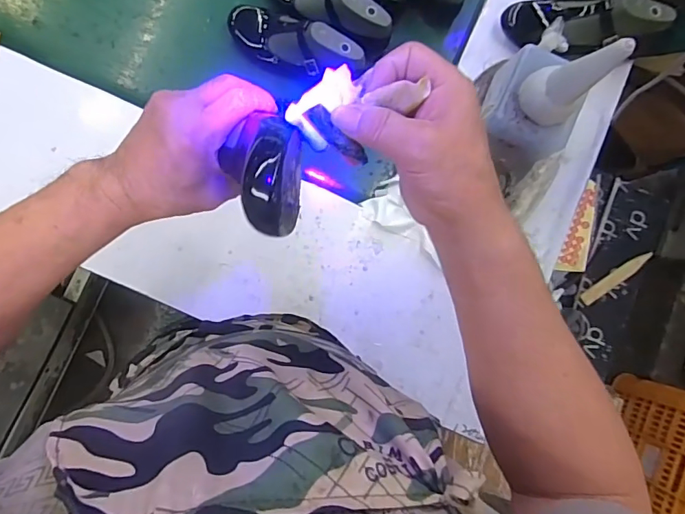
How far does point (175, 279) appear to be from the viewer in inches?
26.61

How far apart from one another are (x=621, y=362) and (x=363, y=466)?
170.8cm

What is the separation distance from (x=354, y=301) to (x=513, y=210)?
0.27 m

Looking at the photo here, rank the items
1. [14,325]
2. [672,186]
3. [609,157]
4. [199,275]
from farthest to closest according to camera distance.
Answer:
[672,186], [609,157], [199,275], [14,325]

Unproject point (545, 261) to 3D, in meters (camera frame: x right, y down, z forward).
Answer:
(0.304, 0.004, 0.740)

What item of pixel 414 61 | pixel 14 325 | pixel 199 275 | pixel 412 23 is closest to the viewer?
pixel 414 61

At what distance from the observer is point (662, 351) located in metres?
1.58

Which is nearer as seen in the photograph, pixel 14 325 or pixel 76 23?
pixel 14 325

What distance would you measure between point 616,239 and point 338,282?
1.752 ft

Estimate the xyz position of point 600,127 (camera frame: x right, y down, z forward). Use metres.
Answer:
(0.402, -0.206, 0.763)

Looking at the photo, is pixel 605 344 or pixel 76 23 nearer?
pixel 76 23

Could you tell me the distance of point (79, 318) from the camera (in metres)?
1.27

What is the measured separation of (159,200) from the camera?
0.34 m

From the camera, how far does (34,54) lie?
0.72 metres

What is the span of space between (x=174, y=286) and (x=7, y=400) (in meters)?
0.76

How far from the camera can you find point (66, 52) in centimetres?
72.5

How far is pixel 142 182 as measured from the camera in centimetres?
33.5

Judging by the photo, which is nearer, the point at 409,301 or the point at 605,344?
the point at 409,301

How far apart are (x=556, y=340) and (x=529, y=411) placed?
52mm

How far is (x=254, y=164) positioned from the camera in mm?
284

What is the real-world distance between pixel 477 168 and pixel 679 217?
172.0 cm

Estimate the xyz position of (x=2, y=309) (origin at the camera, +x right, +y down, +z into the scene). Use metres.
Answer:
(-0.236, 0.036, 0.316)

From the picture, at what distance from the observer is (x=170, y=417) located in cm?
26.5
